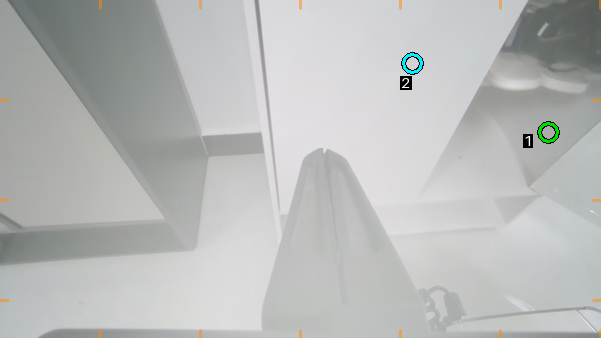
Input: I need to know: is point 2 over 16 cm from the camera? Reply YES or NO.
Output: YES
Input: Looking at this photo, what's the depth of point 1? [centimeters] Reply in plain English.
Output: Maybe 48.7 cm.
